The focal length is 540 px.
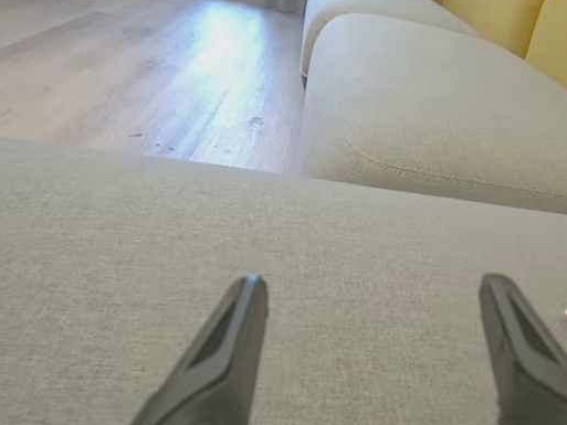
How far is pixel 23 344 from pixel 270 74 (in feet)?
6.681

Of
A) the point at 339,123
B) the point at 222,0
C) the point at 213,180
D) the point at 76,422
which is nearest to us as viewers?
the point at 76,422

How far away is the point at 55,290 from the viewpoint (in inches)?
10.31

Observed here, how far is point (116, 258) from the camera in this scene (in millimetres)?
289

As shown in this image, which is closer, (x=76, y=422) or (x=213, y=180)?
(x=76, y=422)

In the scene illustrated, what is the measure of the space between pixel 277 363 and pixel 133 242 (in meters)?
0.117

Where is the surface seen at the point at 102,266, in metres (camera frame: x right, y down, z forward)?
(-0.088, 0.027, 0.282)

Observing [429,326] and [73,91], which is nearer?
[429,326]

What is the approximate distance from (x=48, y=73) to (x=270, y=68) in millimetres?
823

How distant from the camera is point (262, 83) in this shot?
6.724ft

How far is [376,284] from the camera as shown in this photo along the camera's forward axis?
29.0 cm

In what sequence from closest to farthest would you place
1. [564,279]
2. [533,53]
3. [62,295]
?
[62,295] → [564,279] → [533,53]

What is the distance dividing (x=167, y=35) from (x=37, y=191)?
2234 millimetres

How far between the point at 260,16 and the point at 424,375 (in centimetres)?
329.1

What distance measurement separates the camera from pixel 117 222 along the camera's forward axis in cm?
32.3

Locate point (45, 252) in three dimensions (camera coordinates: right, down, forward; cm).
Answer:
(-11.7, 2.1, 28.9)

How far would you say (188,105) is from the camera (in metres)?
1.694

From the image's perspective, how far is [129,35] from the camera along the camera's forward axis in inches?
91.25

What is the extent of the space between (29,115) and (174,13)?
1.604 m

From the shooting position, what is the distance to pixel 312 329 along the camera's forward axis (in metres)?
0.252

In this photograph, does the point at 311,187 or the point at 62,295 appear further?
the point at 311,187

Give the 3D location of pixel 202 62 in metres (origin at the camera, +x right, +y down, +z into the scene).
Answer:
(-0.294, -0.564, 2.148)

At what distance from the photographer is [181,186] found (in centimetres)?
38.4
